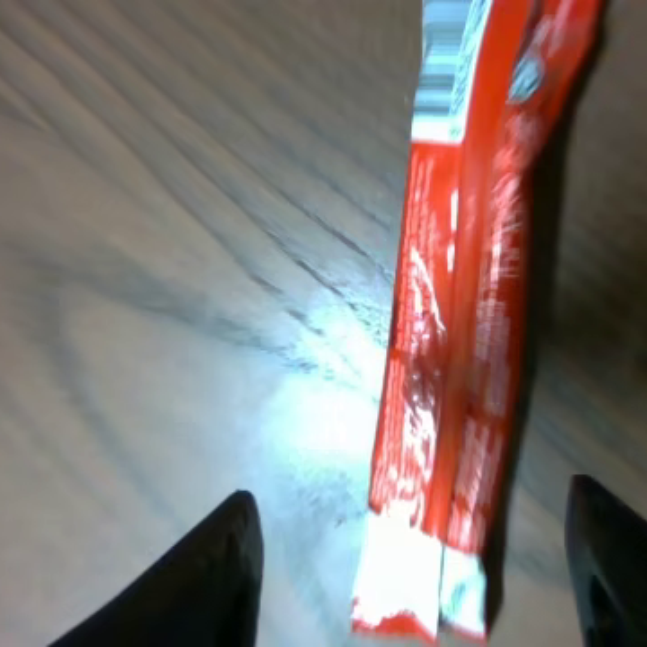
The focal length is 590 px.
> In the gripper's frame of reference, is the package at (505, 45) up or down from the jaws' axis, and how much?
0.073 metres up
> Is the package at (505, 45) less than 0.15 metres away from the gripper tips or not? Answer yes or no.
yes
